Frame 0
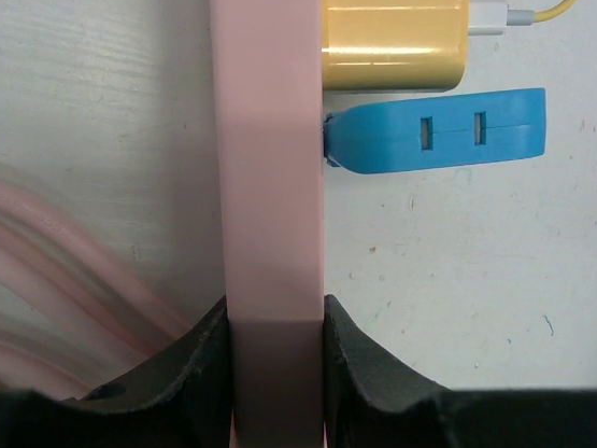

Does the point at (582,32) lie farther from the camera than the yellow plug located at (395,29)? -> yes
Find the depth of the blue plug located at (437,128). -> 9.5 cm
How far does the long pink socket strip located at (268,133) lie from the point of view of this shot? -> 10.5 cm
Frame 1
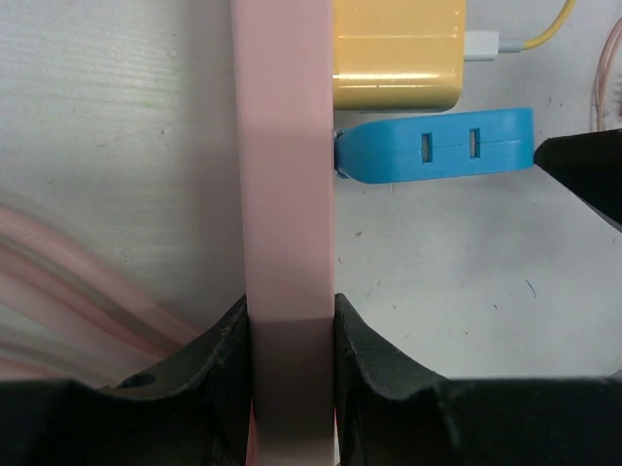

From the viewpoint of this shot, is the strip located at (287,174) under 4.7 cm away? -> no
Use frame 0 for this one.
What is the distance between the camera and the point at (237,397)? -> 11.8 cm
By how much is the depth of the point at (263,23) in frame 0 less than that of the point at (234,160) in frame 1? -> 4.3 cm
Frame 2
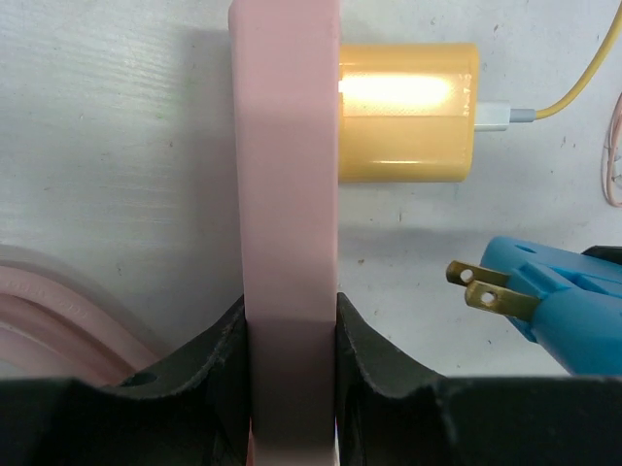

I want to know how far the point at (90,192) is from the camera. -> 11.4 cm
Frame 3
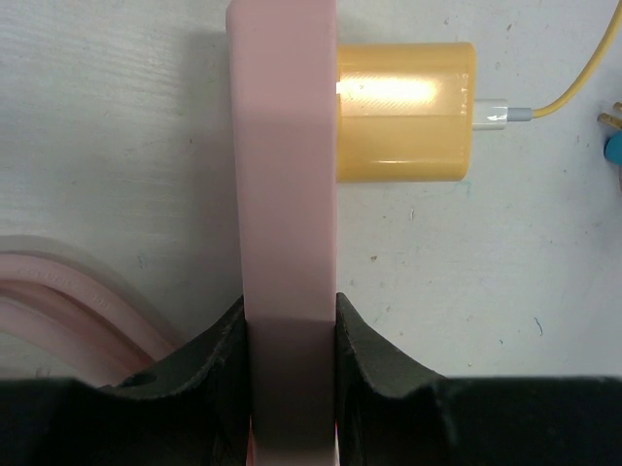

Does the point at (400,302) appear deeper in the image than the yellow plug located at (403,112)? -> yes
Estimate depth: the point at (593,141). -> 25.3 cm
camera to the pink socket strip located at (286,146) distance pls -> 9.8 cm
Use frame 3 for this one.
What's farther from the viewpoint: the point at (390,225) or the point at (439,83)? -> the point at (390,225)
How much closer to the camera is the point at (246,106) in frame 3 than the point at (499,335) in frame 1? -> 17.9 cm
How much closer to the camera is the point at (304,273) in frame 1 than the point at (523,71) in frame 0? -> 10.3 cm
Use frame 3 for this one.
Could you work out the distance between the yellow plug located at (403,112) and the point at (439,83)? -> 1.4 cm
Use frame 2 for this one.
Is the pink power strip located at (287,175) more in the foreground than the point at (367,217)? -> yes
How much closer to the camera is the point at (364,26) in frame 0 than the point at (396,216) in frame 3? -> 7.1 cm
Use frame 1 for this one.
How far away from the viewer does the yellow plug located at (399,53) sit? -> 11.2 cm
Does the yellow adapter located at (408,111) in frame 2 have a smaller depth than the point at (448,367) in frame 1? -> yes
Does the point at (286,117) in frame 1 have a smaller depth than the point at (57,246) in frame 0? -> yes
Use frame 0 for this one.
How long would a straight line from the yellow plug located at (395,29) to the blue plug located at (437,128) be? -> 3.5 cm
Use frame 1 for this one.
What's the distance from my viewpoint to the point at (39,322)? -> 12.0 cm
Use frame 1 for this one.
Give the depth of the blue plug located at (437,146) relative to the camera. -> 9.6 cm
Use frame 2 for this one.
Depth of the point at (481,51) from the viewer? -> 18.5 cm
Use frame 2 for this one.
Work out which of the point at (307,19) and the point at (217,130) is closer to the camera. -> the point at (307,19)
